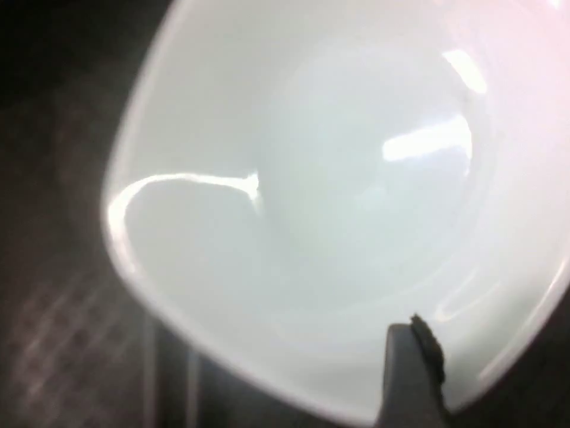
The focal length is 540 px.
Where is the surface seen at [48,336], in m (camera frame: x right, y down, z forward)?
(-0.090, 0.047, 0.211)

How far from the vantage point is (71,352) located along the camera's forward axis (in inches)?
8.10

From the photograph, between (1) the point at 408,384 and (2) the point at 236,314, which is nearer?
(1) the point at 408,384

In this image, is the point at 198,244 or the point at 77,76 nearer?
the point at 198,244

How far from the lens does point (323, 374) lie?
0.146 m

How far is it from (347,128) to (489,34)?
0.162ft

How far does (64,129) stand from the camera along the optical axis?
219 millimetres

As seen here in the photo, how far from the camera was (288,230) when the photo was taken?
0.577 ft

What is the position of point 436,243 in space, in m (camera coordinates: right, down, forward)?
(0.045, 0.009, 0.158)

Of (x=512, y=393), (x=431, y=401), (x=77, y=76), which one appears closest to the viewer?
(x=431, y=401)

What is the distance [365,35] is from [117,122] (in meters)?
0.099

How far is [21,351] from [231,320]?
10.5 centimetres

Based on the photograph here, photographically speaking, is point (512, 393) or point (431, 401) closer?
point (431, 401)

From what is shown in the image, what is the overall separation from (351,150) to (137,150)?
2.72 inches

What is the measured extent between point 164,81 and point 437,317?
112 mm

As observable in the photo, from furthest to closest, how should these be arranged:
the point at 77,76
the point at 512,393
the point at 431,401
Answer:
the point at 77,76
the point at 512,393
the point at 431,401

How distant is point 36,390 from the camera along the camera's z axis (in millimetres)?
210

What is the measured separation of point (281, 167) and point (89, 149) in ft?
0.269

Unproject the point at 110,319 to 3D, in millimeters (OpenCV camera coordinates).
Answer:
(-64, 39, 201)

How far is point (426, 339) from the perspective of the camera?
0.101 metres

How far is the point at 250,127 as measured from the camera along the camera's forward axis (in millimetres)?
183

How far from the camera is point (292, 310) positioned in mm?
162

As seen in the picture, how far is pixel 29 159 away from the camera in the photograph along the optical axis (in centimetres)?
22.4
